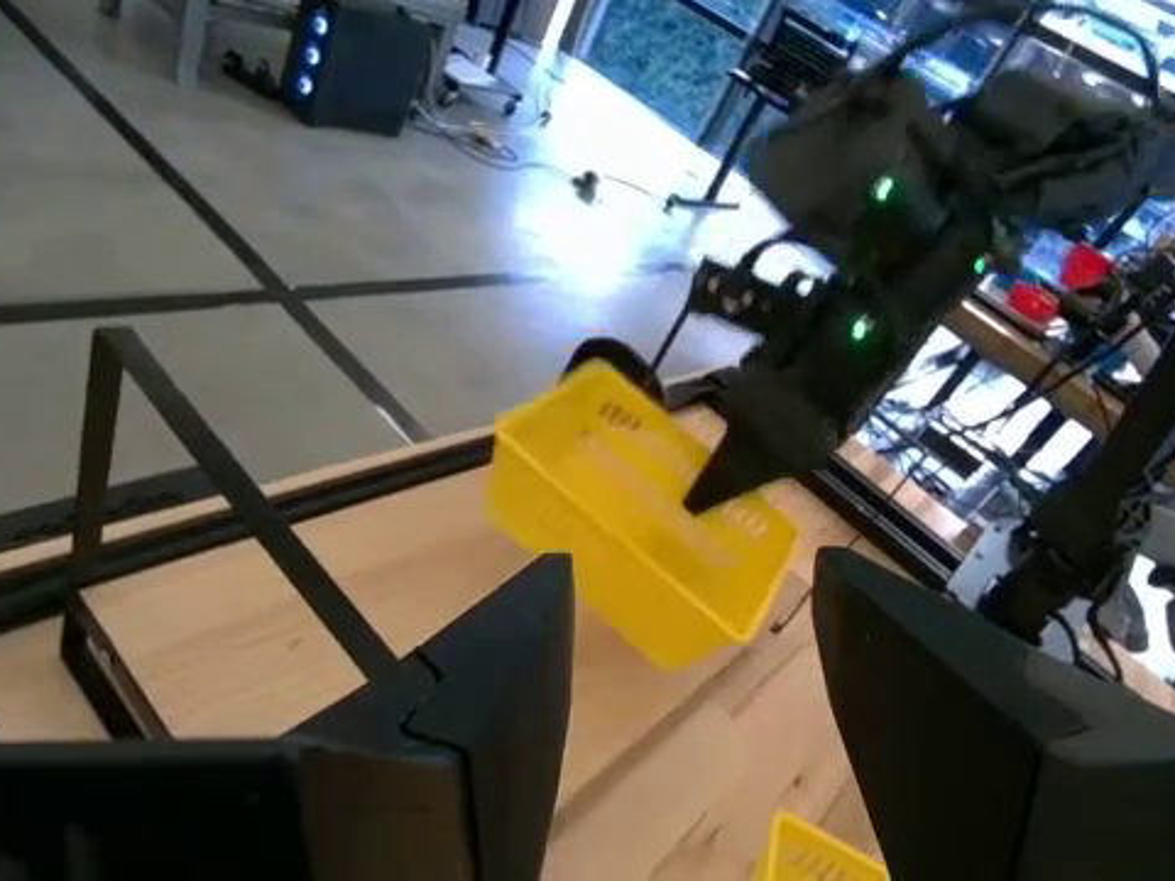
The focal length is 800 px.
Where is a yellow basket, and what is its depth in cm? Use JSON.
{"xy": [598, 461], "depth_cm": 47.6}
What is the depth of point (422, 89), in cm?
362.6
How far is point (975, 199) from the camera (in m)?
0.35
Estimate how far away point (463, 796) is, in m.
0.06
